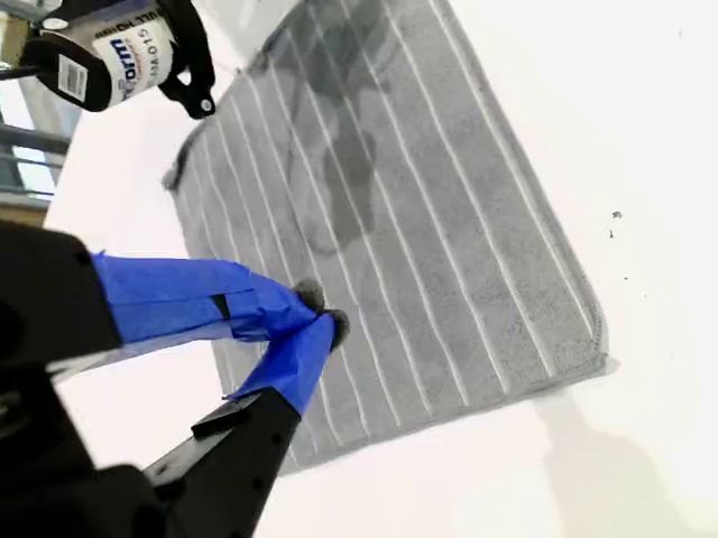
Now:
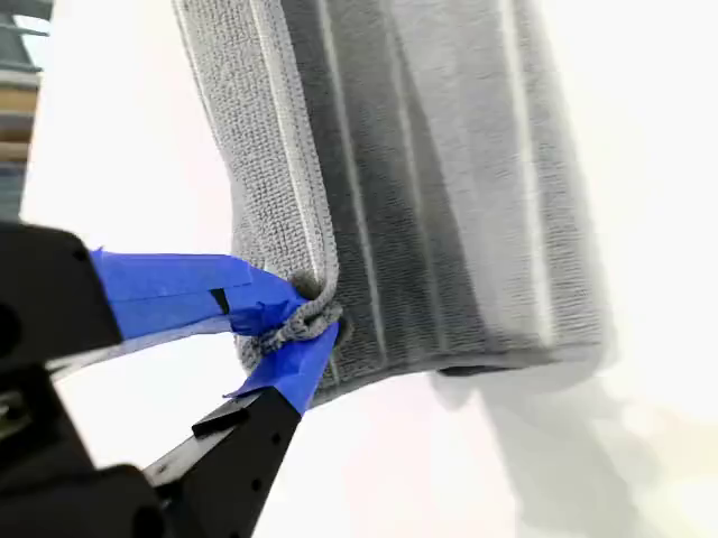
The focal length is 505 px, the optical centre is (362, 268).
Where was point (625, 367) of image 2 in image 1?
[383, 447]
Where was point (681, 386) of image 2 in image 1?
[407, 458]
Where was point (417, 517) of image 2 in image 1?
out of view
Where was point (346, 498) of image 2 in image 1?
out of view
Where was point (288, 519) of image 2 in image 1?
out of view
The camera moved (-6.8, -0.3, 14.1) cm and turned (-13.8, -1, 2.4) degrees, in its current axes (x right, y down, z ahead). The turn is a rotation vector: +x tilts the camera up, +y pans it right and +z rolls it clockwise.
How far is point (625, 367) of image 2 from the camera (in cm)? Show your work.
Same point in image 1: (383, 447)
Lens distortion: small
With the camera's turn undone = (383, 447) rotated by (13.8, 1, -2.4) degrees = (395, 318)
Shift in x = 395 − 625 = -230 px
Pixels from centre = 395 − 362 = 33 px
Depth = (focal length × move right − pixels from centre × move ahead) ÷ shift = (505 × (-6.8) − 33 × 14.1) ÷ (-230) = (-3434 − 465.3) ÷ (-230) = -3899.3 ÷ (-230) = 17.0 cm
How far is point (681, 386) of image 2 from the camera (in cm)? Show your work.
Same point in image 1: (407, 458)
Lens distortion: small
With the camera's turn undone = (407, 458) rotated by (13.8, 1, -2.4) degrees = (418, 327)
Shift in x = 418 − 681 = -263 px
Pixels from centre = 418 − 362 = 56 px
Depth = (focal length × move right − pixels from centre × move ahead) ÷ shift = (505 × (-6.8) − 56 × 14.1) ÷ (-263) = (-3434 − 789.6) ÷ (-263) = -4223.6 ÷ (-263) = 16.1 cm
